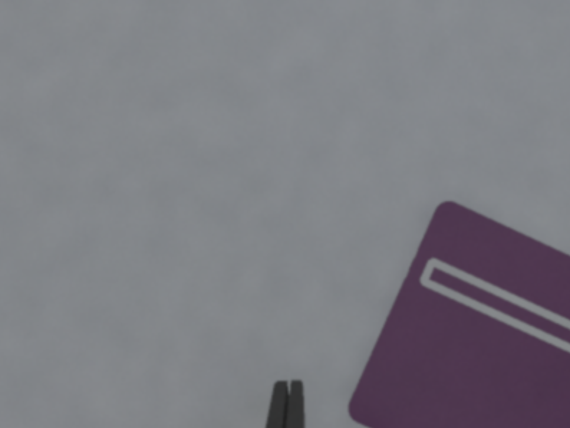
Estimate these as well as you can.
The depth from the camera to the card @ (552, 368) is 5 inches.
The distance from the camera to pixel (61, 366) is 5 inches.
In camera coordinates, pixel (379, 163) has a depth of 5 inches.
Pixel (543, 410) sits 5 inches from the camera.
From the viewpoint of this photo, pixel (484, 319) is 5 inches away.
